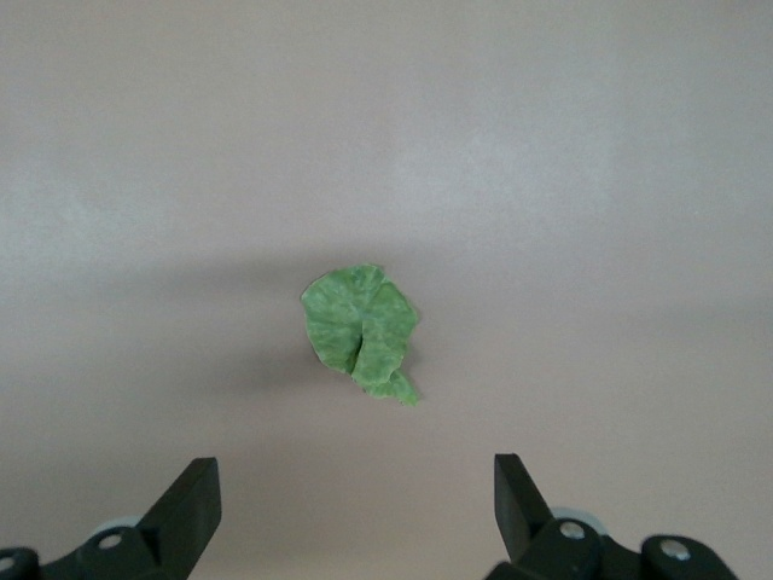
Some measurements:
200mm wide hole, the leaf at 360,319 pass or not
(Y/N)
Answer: Y
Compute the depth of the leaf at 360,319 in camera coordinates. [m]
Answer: 0.447m
